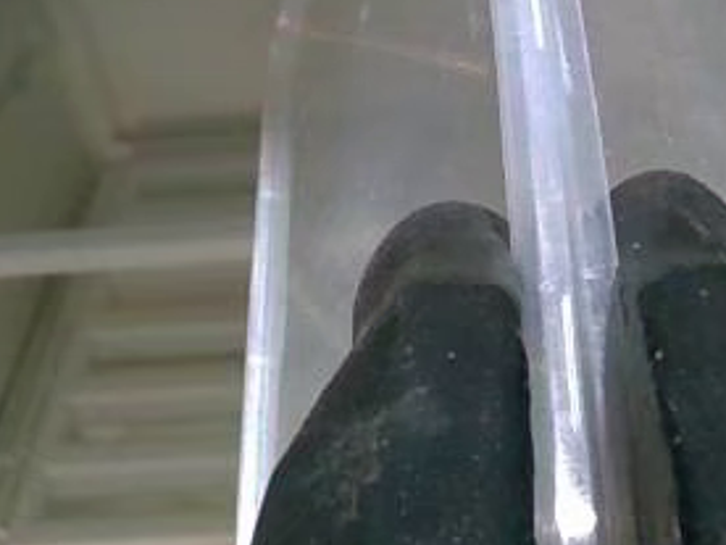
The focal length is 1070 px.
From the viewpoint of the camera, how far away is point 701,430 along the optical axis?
0.062m

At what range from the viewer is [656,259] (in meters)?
0.074

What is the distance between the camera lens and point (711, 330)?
67 millimetres

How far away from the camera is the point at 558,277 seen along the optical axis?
0.247 feet

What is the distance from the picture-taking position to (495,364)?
67 mm

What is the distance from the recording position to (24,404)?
1.693ft

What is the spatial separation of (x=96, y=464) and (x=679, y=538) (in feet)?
1.468

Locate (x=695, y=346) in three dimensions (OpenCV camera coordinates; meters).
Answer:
(0.021, 0.005, 0.066)

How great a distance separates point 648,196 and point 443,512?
0.033 m

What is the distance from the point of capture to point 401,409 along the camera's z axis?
6.4 cm

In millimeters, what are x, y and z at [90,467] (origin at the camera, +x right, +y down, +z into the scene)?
(-115, 82, 481)

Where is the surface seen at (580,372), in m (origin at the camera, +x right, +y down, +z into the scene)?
(0.015, 0.007, 0.071)

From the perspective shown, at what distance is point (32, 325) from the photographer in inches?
21.71

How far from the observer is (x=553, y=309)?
0.074 metres
